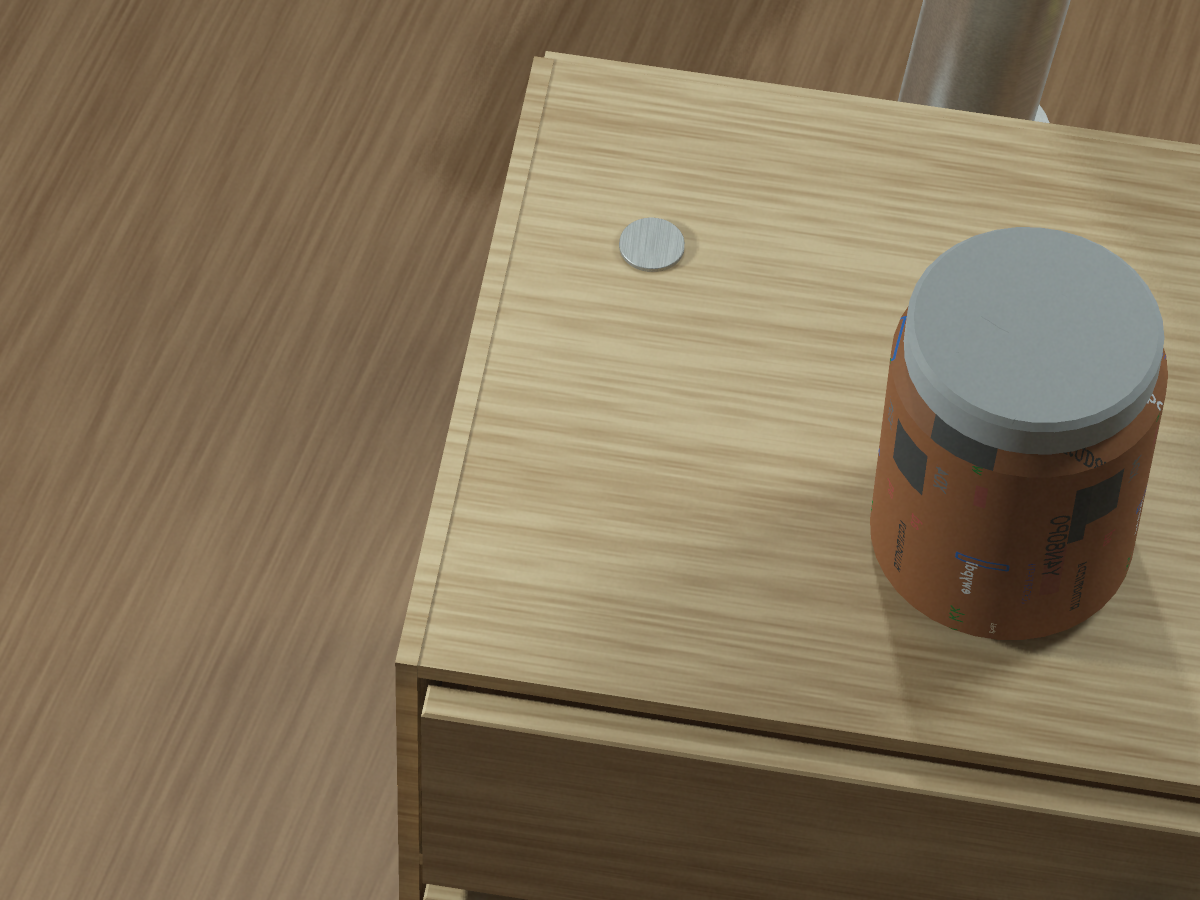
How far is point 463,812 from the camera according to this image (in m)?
1.501

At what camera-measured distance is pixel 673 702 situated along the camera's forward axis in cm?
145.3

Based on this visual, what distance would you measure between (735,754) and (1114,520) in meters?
0.136

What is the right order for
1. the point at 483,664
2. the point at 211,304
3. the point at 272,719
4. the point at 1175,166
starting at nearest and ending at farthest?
1. the point at 483,664
2. the point at 1175,166
3. the point at 272,719
4. the point at 211,304

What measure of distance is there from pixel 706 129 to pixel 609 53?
474mm

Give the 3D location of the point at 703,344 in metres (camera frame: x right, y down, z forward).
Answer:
(0.033, -0.034, 1.533)

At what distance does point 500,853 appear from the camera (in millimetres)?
1517

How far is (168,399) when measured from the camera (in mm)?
1940

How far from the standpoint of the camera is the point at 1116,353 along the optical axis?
1.394 metres

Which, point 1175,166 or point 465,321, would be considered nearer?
point 1175,166

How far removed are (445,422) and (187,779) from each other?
19.8 centimetres

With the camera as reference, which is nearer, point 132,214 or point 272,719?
point 272,719

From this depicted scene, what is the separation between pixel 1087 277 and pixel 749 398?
0.496 ft

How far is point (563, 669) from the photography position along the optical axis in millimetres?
1459

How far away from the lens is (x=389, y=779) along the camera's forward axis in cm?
183.6

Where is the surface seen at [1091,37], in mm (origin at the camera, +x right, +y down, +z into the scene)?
(214, -180, 2067)

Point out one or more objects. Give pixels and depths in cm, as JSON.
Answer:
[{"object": "coin", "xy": [651, 244], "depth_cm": 155.4}]

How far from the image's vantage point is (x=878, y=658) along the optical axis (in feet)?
4.803
